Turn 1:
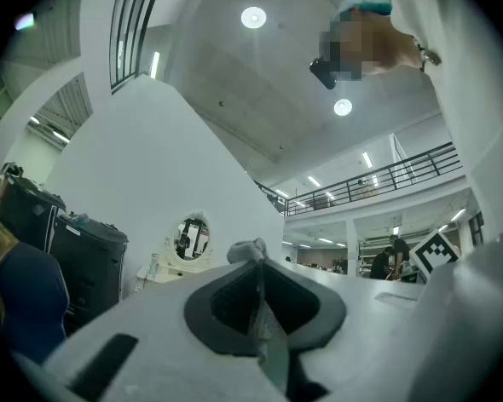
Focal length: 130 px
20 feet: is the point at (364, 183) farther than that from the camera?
No.
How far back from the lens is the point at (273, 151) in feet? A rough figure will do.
That's 18 feet.
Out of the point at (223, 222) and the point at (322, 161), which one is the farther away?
The point at (322, 161), it's more distant.
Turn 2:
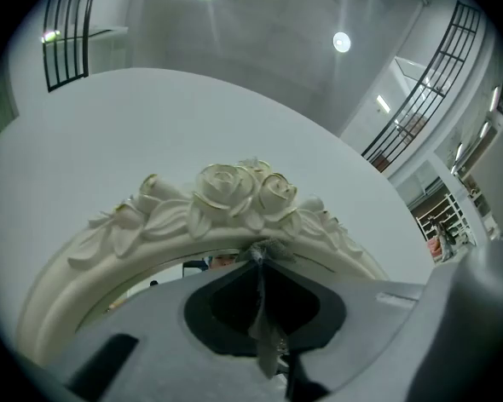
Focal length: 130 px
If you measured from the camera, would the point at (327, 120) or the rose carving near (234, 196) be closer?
It looks like the rose carving near (234, 196) is nearer.
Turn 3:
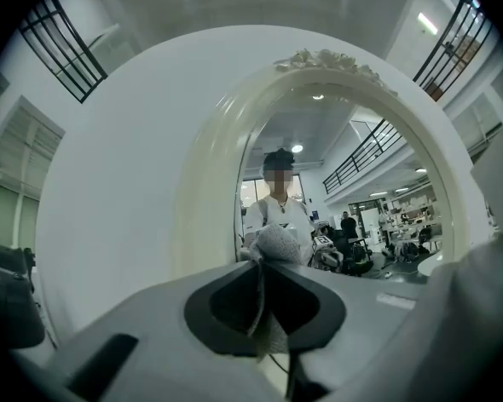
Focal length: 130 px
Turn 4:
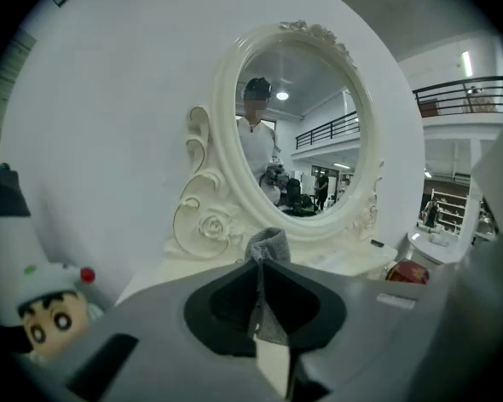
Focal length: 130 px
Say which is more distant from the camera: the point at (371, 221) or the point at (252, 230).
The point at (371, 221), it's more distant.
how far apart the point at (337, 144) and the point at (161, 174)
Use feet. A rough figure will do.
My estimate is 17 feet.
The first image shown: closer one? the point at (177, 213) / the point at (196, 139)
The point at (177, 213) sits closer.
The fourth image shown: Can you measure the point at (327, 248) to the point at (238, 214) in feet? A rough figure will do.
Roughly 1 foot.
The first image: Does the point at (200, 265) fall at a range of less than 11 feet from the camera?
Yes.
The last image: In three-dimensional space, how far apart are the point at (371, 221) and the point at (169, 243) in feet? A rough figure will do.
Close to 2 feet.
